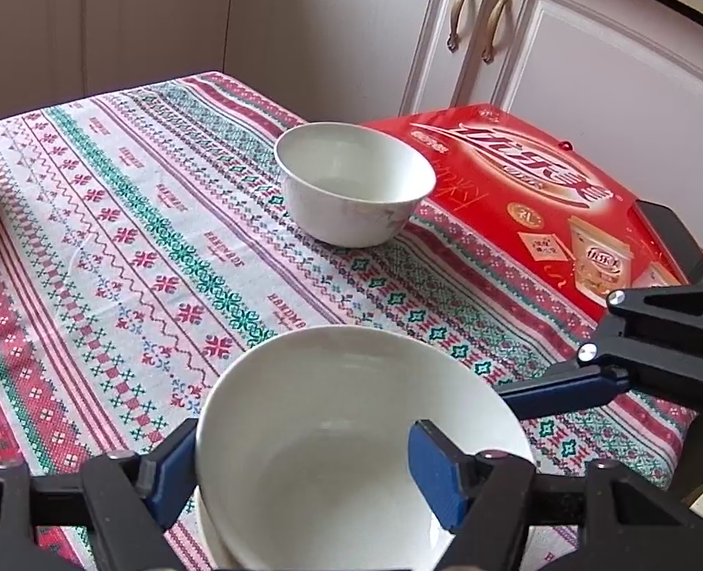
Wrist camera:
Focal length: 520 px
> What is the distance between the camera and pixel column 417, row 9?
It's roughly 793 mm from the lens.
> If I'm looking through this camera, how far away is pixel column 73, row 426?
It's about 213 mm away.
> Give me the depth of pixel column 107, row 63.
It's about 945 mm away.
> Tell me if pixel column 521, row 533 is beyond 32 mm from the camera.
Yes
